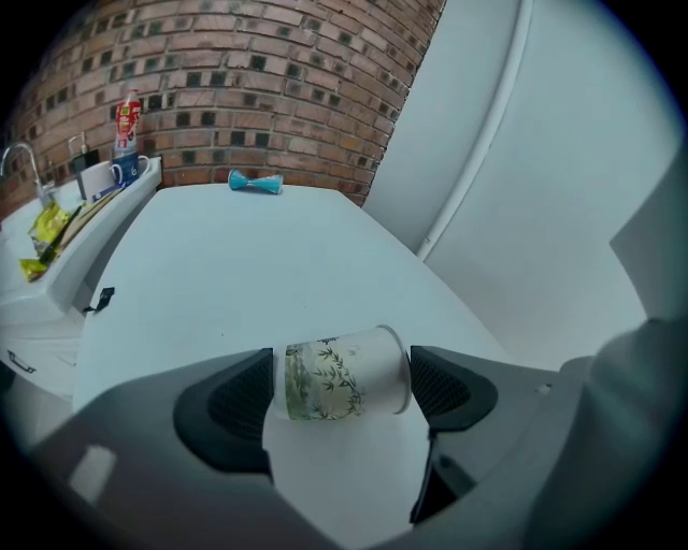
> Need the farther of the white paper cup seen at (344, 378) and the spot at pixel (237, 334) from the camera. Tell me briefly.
The spot at pixel (237, 334), I'd say.
